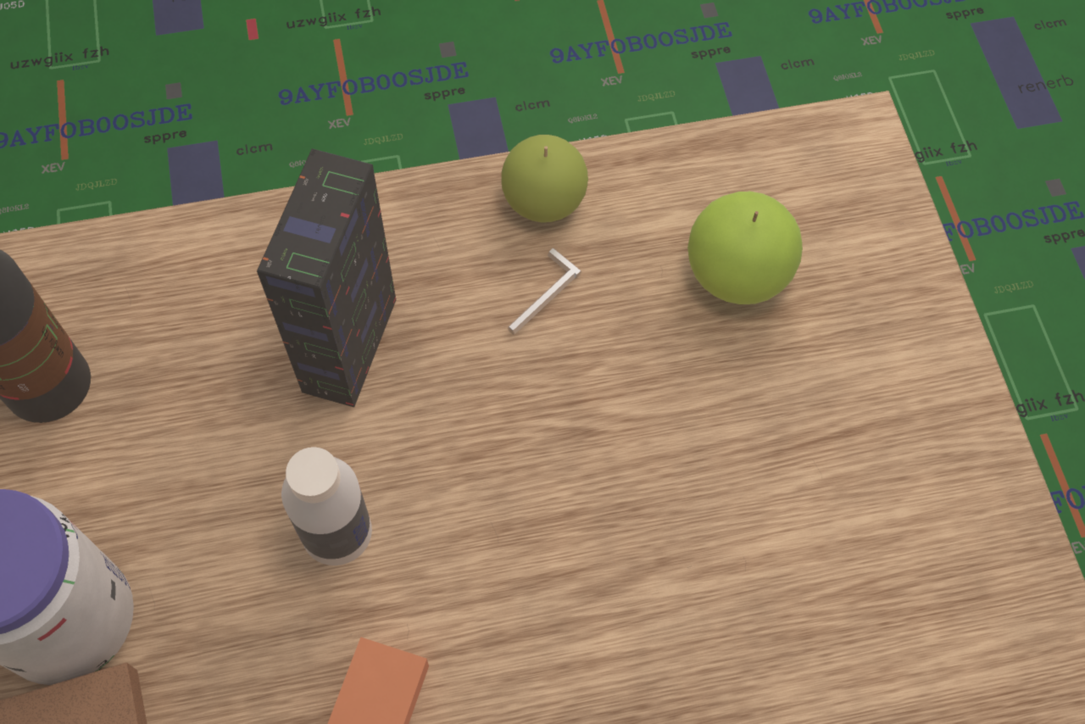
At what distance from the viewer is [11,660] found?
2.332 feet

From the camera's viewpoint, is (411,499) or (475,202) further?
(475,202)

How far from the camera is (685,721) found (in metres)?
0.78

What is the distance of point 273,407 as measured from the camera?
2.841 feet

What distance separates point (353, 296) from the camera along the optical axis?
0.79 metres

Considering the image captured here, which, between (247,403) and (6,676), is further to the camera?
(247,403)

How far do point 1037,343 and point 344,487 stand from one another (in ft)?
3.80

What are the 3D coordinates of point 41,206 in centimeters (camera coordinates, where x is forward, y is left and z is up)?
(166.6, 67.0, 20.8)

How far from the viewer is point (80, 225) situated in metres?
0.92

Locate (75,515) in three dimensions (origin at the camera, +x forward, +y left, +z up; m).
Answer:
(0.829, 0.311, -0.102)

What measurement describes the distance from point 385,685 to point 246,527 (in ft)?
0.49

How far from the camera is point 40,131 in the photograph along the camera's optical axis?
67.58 inches

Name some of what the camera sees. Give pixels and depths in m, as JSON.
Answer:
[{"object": "bottle", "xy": [326, 507], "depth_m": 0.737}, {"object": "box", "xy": [330, 276], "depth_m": 0.723}]

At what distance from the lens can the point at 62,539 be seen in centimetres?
68.4

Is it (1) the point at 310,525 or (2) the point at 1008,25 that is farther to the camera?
(2) the point at 1008,25

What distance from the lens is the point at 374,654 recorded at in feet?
2.53

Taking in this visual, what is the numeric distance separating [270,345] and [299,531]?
172 millimetres

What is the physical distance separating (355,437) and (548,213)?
212 millimetres
